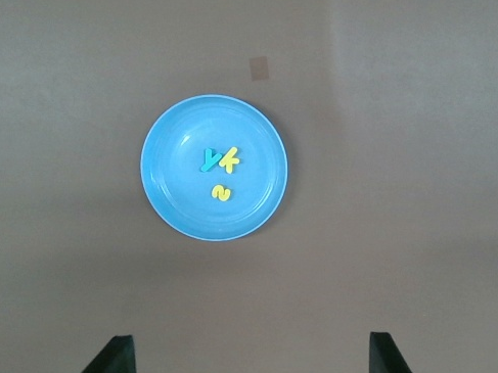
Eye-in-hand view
**Question:** Vertical offset of the blue plate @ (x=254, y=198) w.r.t. gripper axis, tool frame. In cm, please. A rough figure will do. Answer in JSON. Use signs: + is up.
**Answer:** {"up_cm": 2}

**Question:** So is the blue plate left of the fingers, or right of them? Answer in JSON.
**Answer:** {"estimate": "left"}

**Question:** How much does the wrist need to advance for the fingertips to be even with the blue plate (cm)? A rough figure will do. Answer in JSON.
**Answer:** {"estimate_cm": 39}

